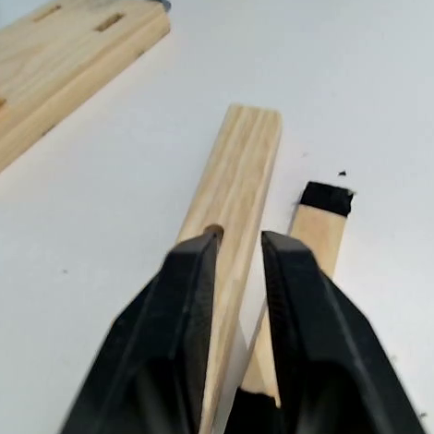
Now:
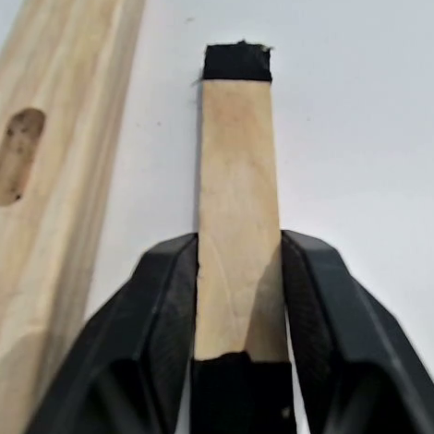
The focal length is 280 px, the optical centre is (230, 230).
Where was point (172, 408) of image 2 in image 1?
on the gripper
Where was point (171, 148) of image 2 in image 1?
hidden
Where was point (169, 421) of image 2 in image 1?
on the gripper
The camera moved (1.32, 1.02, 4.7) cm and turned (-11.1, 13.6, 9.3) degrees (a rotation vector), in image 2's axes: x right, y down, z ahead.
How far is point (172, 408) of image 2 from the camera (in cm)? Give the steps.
In image 1: it moves with the camera, so can't triangulate
Estimated depth ≈ 6.7 cm
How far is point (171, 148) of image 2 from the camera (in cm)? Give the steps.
In image 1: hidden, so can't triangulate
Estimated depth ≈ 10.7 cm
